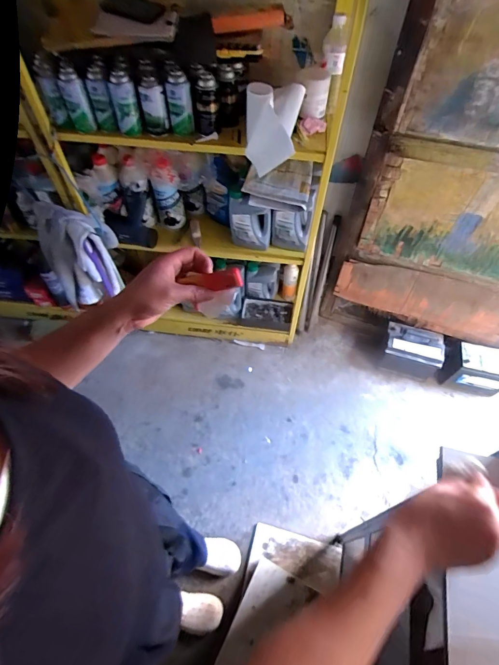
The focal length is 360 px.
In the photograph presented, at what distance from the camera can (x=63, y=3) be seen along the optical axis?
0.960 metres

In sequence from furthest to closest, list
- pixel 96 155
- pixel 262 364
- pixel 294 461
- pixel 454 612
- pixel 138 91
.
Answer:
pixel 262 364
pixel 294 461
pixel 96 155
pixel 138 91
pixel 454 612

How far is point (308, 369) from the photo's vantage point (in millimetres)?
1740

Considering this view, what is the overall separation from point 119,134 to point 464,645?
1207mm

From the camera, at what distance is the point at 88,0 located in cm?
94.3

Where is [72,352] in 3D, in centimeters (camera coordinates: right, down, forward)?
(-22.0, 2.4, 45.1)

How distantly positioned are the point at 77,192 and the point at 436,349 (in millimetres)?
1510

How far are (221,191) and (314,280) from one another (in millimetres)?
689

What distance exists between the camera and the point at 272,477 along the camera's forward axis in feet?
4.805

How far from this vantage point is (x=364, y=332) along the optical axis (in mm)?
1824

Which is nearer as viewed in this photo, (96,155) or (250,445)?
(96,155)

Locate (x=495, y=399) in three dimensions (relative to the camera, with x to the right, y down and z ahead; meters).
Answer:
(1.139, 0.312, 1.675)

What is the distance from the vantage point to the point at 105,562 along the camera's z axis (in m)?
0.255

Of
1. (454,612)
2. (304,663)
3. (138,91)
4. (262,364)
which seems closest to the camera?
(304,663)

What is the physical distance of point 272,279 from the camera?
1.635 m

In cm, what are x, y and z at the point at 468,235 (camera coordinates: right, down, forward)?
(77.3, -34.2, 127.7)

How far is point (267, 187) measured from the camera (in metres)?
1.139

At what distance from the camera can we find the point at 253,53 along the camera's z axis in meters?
0.950

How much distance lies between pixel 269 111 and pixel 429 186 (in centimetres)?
62.9

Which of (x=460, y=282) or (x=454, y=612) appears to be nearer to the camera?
(x=454, y=612)

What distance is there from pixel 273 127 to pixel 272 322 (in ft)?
3.024

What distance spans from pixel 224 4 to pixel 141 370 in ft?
4.511

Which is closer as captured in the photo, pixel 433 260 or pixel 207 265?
pixel 207 265
